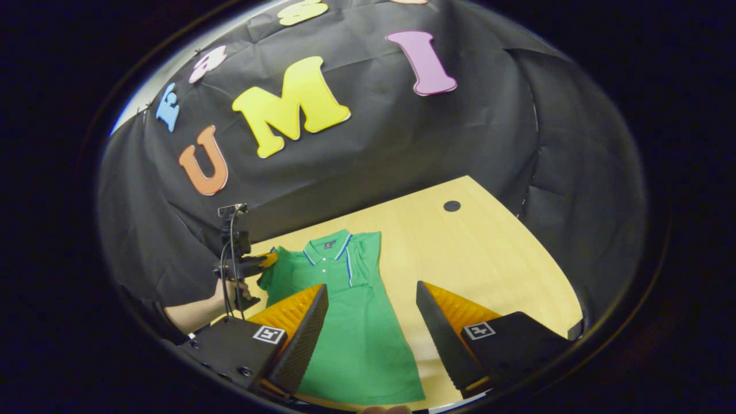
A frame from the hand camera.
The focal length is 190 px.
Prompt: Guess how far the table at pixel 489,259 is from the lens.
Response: 13.1 inches

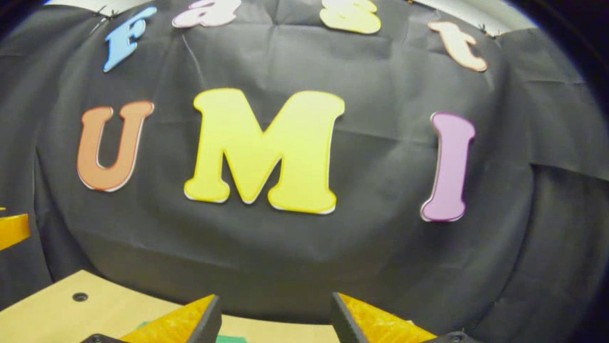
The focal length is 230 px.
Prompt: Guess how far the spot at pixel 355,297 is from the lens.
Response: 20.1 inches

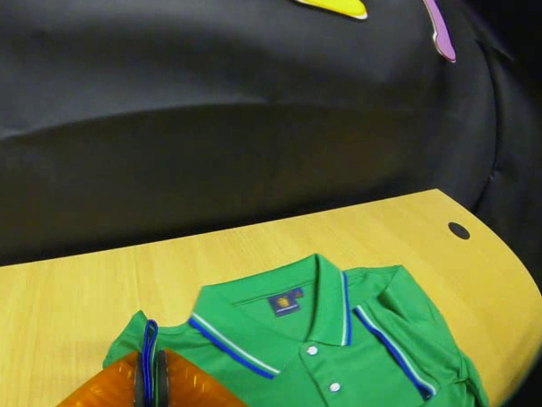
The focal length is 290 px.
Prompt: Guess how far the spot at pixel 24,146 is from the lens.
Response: 7.8 inches

